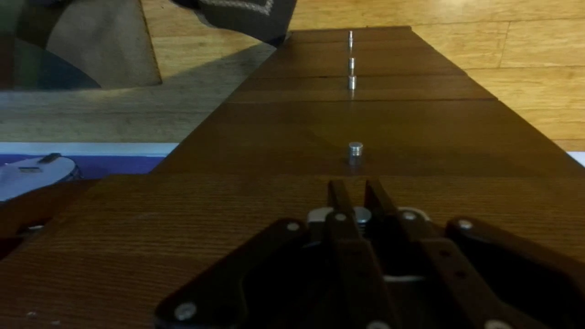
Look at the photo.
**Order the surface at (80, 150) and the top drawer located at (219, 220) by distance to the camera: which is closest?**
the top drawer located at (219, 220)

**Is the surface at (96, 78) nearer to the camera than the surface at (422, 29), or the other way round?**
the surface at (422, 29)

**Give me the depth of the surface at (115, 38).**
~1.16 meters

**Estimate the distance between the camera and the surface at (1, 61).**
~1.26 meters

**how far between the surface at (80, 150) and the top drawer located at (219, 220)**
~1.48 meters

**The surface at (7, 175) is how far from the camera?**
~1.03 meters

**How far away does the surface at (93, 80) sit from the point where this was shot?**
~1.25 meters

